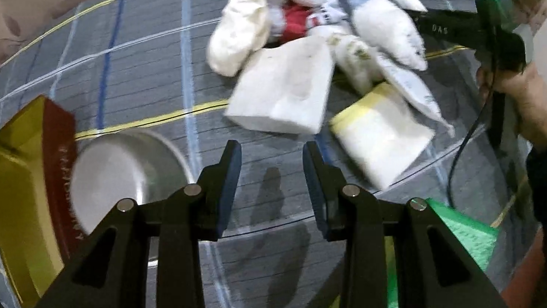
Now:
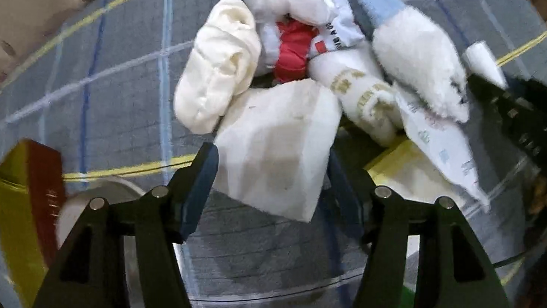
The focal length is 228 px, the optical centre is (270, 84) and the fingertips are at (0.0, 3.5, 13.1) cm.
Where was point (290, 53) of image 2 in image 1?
[293, 23]
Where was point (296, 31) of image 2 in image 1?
[296, 11]
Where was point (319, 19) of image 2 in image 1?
[315, 1]
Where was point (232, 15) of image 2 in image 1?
out of view
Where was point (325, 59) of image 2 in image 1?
[319, 29]
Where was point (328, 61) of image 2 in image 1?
[321, 30]
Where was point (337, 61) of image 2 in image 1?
[327, 29]
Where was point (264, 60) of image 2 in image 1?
[272, 30]
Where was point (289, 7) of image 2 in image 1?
out of view
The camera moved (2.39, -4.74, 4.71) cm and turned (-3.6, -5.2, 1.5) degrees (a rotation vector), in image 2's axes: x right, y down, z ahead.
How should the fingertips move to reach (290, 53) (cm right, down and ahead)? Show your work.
Same point in image 1: (293, 23)
Lens distortion: small
Corrected for the turn = (293, 23) rotated by (3.6, 5.2, -1.5) degrees = (313, 6)
Parallax in y = 6 - 53 = -47 px
Pixels from centre = 6 - 84 = -78 px
Depth = (focal length · move down - pixels from centre · move ahead) / parallax = (228 · (-4.74) - (-78) · 4.71) / (-47) = (-1080.72 - (-367.38)) / (-47) = -713.34 / (-47) = 15.2 cm
Right of the camera = (x - centre x) · depth / focal length = (290 - 270) · 15.2 / 228 = 1.3 cm
Down from the camera = (y - centre y) · depth / focal length = (53 - 84) · 15.2 / 228 = -2.1 cm
Offset = (right, down, depth) - fingertips = (1.3, -2.1, 15.2) - (0.0, 3.5, 13.1) = (1.3, -5.6, 2.1) cm
Between the fingers? no
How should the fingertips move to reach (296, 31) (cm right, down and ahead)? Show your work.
Same point in image 1: (296, 11)
Lens distortion: too large to triangulate
Depth by eye ≈ 15.5 cm
Right of the camera = (x - centre x) · depth / focal length = (296 - 270) · 15.5 / 228 = 1.8 cm
Down from the camera = (y - centre y) · depth / focal length = (31 - 84) · 15.5 / 228 = -3.6 cm
Offset = (right, down, depth) - fingertips = (1.8, -3.6, 15.5) - (0.0, 3.5, 13.1) = (1.8, -7.1, 2.4) cm
Between the fingers? no
